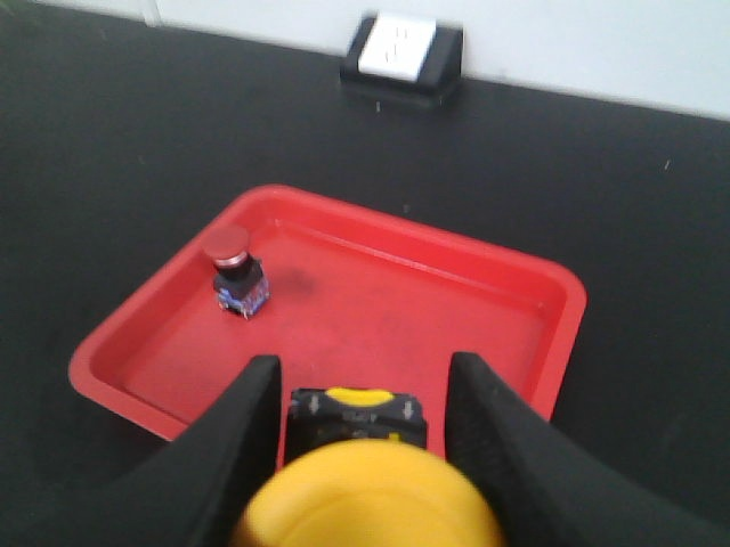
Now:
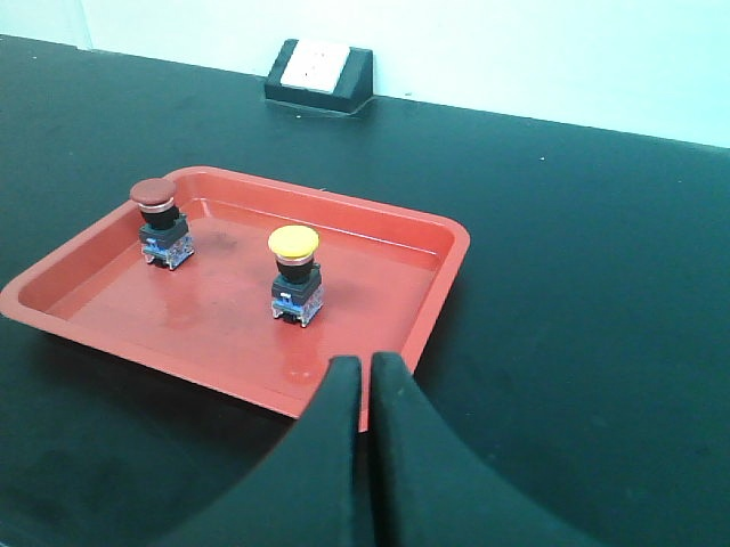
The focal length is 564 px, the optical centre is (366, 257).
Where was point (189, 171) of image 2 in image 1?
[262, 193]
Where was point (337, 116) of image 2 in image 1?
[421, 107]
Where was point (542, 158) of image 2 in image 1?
[666, 166]
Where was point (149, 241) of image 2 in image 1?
[223, 291]
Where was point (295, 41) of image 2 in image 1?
[373, 20]
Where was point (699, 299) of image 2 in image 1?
out of view
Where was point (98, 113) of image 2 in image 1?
[168, 108]
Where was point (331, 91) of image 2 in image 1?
[415, 79]
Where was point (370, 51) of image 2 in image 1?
[459, 30]
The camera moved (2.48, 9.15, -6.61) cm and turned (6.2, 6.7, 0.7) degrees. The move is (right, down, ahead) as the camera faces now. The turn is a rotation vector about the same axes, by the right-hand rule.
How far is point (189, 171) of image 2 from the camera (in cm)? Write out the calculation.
Same point in image 1: (262, 193)
Lens distortion: small
Corrected for the turn = (262, 193) rotated by (-6.2, -6.7, -0.7) degrees = (192, 255)
Parallax in y = 255 - 171 = 84 px
Pixels from centre = 255 - 257 = -2 px
Depth = (focal length * move down - pixels from centre * move ahead) / parallax = (564 * 9.15 - (-2) * (-6.61)) / 84 = (5160.6 - 13.22) / 84 = 5147.38 / 84 = 61.3 cm
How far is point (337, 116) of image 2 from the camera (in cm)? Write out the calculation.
Same point in image 1: (421, 107)
Lens distortion: small
Corrected for the turn = (421, 107) rotated by (-6.2, -6.7, -0.7) degrees = (353, 171)
Parallax in y = 171 - 116 = 55 px
Pixels from centre = 171 - 257 = -86 px
Depth = (focal length * move down - pixels from centre * move ahead) / parallax = (564 * 9.15 - (-86) * (-6.61)) / 55 = (5160.6 - 568.46) / 55 = 4592.14 / 55 = 83.5 cm
